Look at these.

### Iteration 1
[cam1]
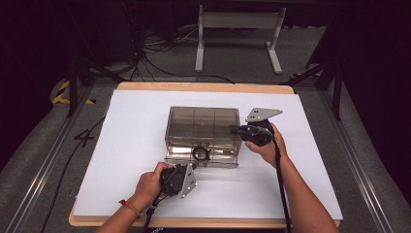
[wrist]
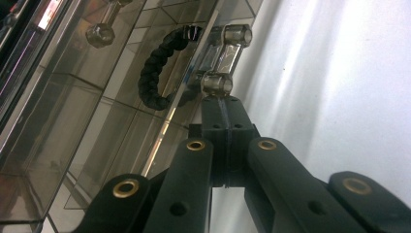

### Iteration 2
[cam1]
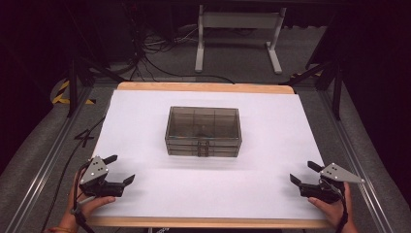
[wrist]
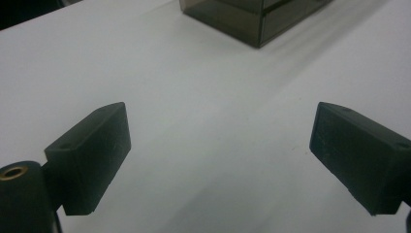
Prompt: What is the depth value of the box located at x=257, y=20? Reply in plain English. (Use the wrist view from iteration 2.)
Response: The depth is 19.2 cm.

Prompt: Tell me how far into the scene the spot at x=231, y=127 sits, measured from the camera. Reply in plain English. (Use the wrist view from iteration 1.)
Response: About 8.1 cm.

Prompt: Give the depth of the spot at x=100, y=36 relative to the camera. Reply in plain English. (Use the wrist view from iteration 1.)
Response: Maybe 10.2 cm.

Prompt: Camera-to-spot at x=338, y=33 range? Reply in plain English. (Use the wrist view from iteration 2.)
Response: The camera is 22.2 cm from the spot at x=338, y=33.

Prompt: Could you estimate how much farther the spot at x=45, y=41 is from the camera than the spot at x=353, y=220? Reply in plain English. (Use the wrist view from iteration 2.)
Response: 16.0 cm.

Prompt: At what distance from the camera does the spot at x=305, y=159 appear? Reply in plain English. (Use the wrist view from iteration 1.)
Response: About 11.0 cm from the camera.

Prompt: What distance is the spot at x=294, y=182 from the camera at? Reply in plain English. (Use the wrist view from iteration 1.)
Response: Depth: 5.7 cm.

